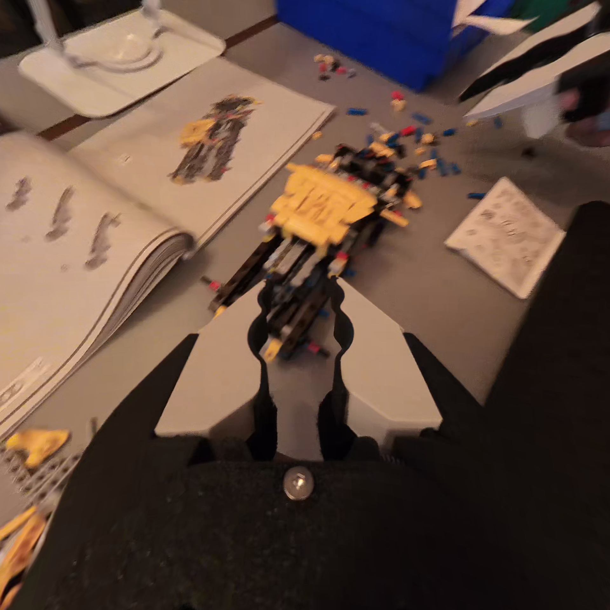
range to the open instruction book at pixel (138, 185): 26 cm
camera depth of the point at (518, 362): 21 cm
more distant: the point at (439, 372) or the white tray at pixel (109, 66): the white tray at pixel (109, 66)
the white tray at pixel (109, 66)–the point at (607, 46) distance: 50 cm
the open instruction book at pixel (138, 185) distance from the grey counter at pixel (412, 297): 29 cm
